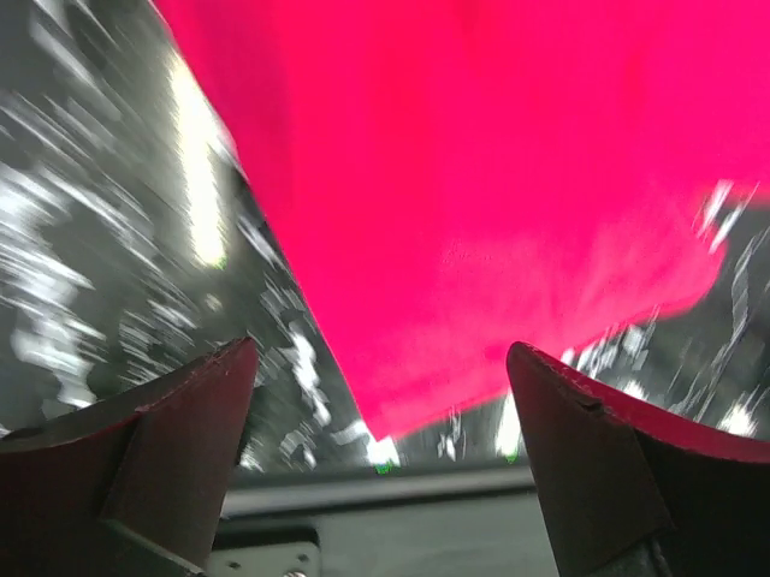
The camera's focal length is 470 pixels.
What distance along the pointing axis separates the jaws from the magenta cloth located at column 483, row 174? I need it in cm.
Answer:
8.0 centimetres
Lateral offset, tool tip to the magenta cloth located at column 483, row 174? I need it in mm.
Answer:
Right: 41 millimetres
